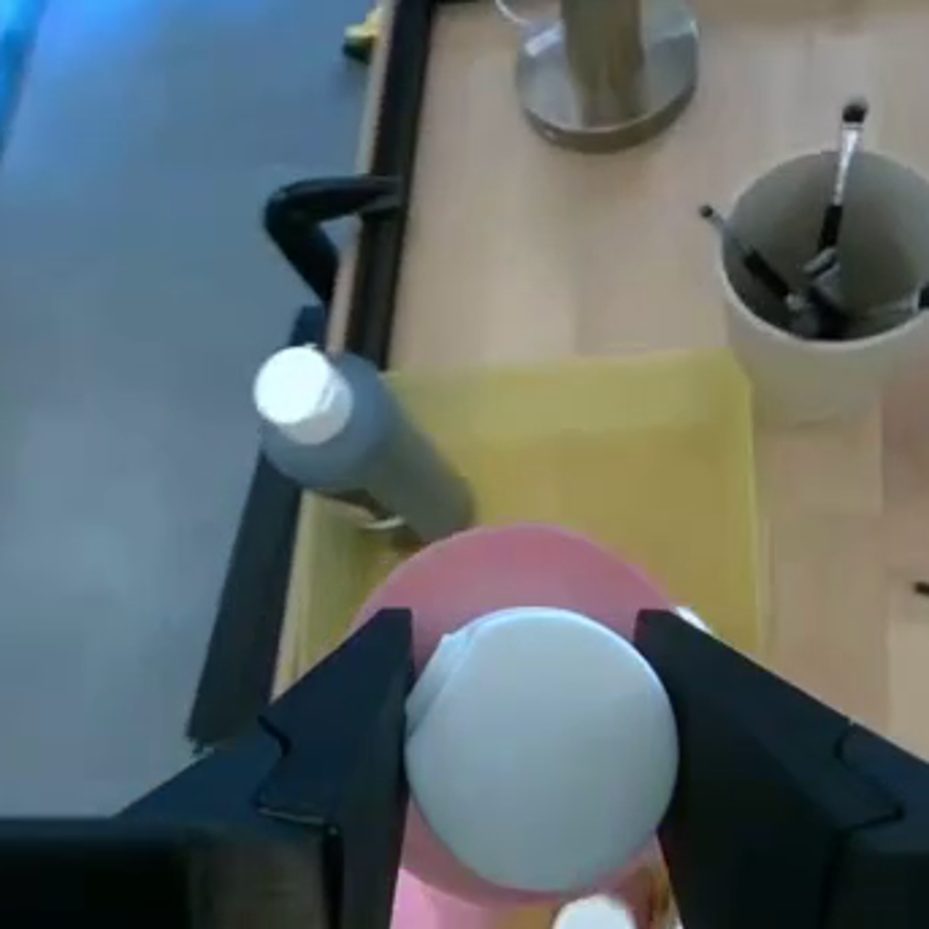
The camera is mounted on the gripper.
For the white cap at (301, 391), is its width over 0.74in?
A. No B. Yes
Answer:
B
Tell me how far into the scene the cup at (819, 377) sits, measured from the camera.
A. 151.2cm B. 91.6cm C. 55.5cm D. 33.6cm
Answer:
D
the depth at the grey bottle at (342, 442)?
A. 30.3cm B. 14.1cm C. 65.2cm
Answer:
A
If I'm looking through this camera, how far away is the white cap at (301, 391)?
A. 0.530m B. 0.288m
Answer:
B
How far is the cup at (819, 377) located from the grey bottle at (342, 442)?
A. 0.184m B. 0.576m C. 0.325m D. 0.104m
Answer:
A
